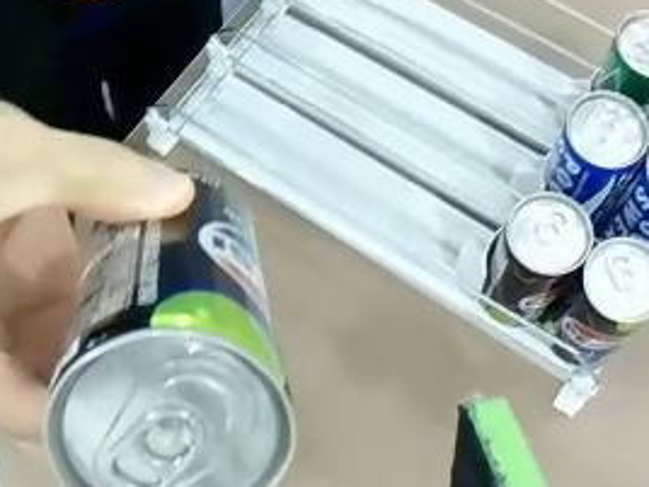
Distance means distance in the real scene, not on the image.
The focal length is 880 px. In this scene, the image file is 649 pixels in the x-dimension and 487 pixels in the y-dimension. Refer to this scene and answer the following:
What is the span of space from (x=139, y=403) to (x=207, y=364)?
0.063 feet

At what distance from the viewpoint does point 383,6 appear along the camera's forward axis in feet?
2.29

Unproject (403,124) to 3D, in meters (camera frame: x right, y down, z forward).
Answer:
(0.061, -0.090, 0.660)

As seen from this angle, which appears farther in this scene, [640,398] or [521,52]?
[521,52]

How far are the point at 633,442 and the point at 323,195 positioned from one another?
11.35 inches

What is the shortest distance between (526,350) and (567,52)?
0.819 ft

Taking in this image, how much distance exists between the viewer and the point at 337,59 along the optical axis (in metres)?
0.68

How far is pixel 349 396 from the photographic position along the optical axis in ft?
1.96

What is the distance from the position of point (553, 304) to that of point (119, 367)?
1.341 ft

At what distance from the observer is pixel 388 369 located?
604mm

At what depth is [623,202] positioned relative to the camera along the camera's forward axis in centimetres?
53.8

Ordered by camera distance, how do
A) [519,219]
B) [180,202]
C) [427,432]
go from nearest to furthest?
[180,202] < [519,219] < [427,432]

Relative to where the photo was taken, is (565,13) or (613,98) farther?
(565,13)

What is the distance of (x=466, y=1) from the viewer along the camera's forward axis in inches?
27.73

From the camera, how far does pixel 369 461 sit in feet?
1.91

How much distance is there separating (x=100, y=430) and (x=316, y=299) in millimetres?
422

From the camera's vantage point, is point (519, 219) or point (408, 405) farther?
point (408, 405)

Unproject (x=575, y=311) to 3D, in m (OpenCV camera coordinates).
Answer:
(0.153, 0.043, 0.519)

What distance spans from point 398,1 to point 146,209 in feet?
1.63

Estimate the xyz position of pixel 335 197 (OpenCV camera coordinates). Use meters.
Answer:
(0.008, -0.034, 0.641)

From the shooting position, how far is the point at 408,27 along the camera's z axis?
69.1cm

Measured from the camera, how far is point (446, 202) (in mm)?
641

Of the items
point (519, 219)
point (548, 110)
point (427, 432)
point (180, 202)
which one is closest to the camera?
point (180, 202)
